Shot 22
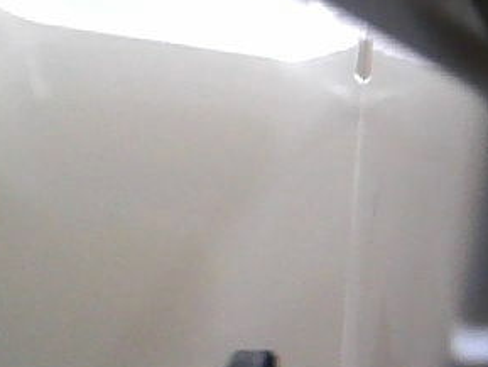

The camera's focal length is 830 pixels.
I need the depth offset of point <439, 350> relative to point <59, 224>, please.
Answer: -21.1 centimetres.
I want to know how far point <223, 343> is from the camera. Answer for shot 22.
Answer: 27.3 centimetres.
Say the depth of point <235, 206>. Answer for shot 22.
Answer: 34.4 centimetres.
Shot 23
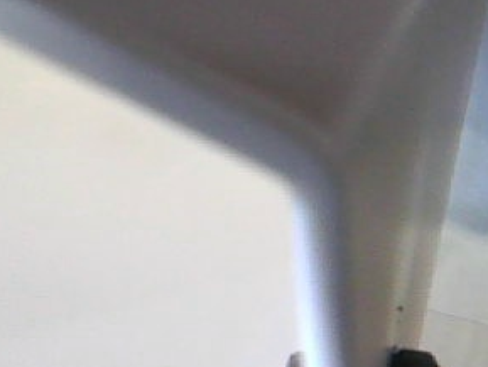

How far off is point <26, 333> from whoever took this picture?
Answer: 26.8 centimetres.
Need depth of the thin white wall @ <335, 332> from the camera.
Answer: 8.2 centimetres.
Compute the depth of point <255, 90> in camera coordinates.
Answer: 7.8 centimetres.
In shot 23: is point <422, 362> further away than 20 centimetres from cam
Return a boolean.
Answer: False
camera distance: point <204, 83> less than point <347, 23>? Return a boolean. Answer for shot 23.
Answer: True
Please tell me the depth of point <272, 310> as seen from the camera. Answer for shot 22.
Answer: 27.7 centimetres.
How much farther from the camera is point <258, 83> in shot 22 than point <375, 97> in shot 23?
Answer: 39.0 centimetres.
